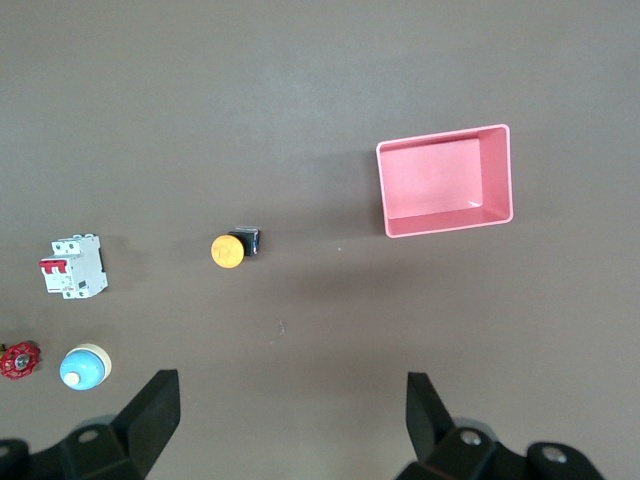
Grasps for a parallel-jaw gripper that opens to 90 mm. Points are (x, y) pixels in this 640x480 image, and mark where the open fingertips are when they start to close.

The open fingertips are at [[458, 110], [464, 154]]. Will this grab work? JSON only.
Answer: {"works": true}

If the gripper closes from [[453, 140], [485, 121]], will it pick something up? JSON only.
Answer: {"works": false, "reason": "finger_hits_object"}

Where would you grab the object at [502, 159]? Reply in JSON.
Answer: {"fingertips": [[460, 204], [479, 233]]}

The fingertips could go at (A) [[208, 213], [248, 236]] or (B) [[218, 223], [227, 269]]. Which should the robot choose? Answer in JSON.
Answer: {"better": "B", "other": "finger_hits_object"}

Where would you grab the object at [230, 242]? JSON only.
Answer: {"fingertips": [[210, 220], [255, 272]]}

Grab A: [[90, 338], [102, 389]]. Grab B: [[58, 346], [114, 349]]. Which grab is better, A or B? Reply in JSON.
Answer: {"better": "A", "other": "slips"}

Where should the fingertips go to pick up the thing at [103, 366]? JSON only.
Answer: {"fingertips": [[68, 344], [108, 383]]}

